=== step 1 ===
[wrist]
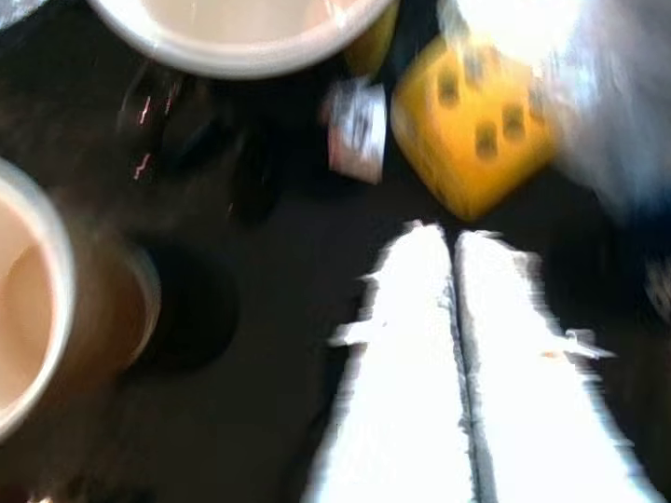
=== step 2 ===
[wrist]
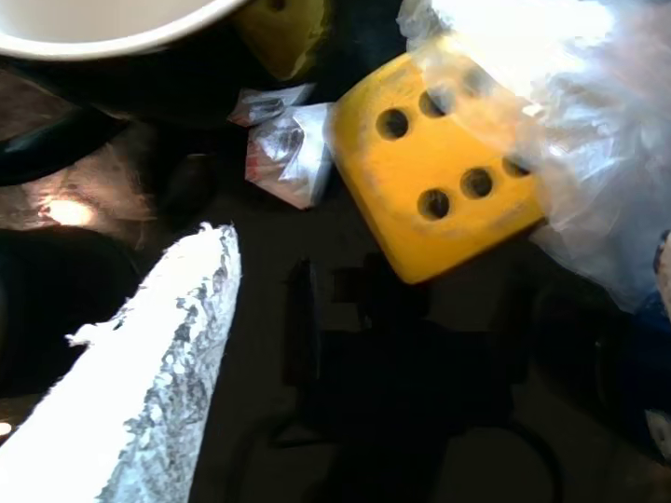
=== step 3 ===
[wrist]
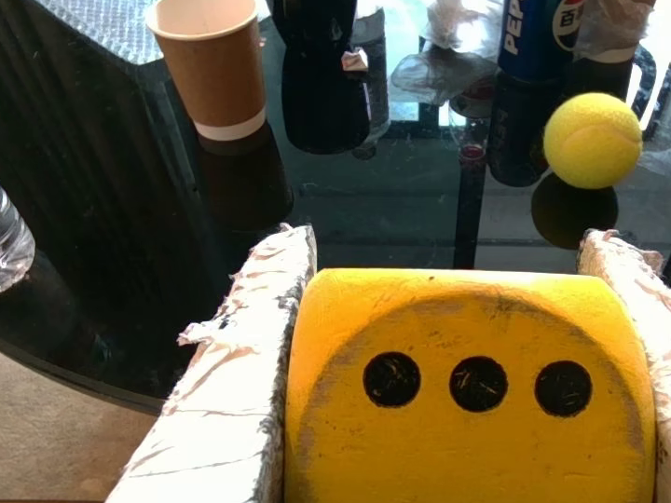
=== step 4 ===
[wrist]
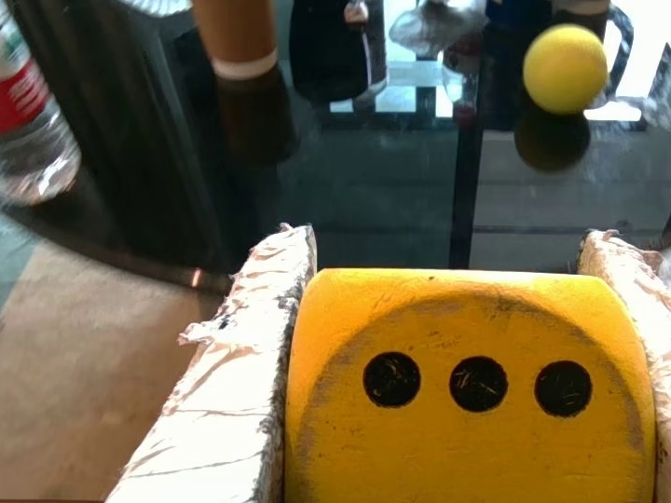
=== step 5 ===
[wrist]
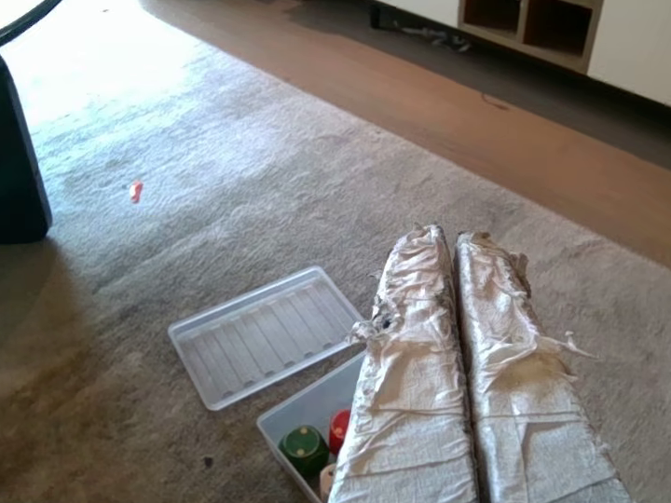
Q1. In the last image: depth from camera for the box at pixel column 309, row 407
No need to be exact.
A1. roughly 32 inches

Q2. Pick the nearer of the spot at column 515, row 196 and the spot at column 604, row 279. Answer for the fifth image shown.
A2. the spot at column 604, row 279

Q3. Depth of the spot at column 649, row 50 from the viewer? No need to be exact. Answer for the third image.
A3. roughly 21 inches

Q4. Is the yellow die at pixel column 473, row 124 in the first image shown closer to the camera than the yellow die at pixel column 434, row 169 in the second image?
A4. no

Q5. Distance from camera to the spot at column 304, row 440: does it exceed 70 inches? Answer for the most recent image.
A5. no

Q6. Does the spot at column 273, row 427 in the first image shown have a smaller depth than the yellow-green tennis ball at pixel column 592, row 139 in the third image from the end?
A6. yes

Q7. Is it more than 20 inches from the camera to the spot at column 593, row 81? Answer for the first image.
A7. no

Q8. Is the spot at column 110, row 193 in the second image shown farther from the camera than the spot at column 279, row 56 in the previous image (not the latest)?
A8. no

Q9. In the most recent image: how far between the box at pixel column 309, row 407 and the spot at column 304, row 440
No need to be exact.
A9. roughly 2 inches

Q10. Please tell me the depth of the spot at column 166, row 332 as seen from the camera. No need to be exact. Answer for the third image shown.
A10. roughly 15 inches

